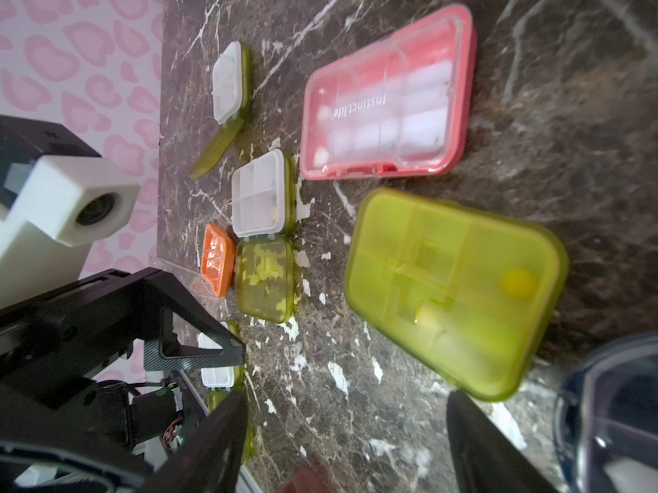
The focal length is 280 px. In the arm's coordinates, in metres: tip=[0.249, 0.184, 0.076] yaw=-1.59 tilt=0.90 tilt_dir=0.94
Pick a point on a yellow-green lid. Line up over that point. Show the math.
Yellow-green lid: pixel (457, 274)
Spot straight below the gripper: (422, 363)
Offset right in the image ~ 0.016 m
Offset up in the image ~ 0.040 m
Image right, in the arm's axes = (cos(yaw), sin(yaw)) = (cos(-1.59), sin(-1.59)) = (-0.019, -1.000)
Image up, in the arm's axes = (-sin(yaw), cos(yaw)) = (1.000, -0.019)
Move = offset right * image right + offset up * image up = 0.016 * (-0.019, -1.000) + 0.040 * (1.000, -0.019) = (0.040, -0.017) m
Goal = tip + move = (0.249, 0.184) + (0.040, -0.017) = (0.289, 0.167) m
Length of the move = sqrt(0.040**2 + (-0.017)**2) = 0.043 m
Lined up before the move (within 0.02 m)? 0.043 >= 0.02, so no
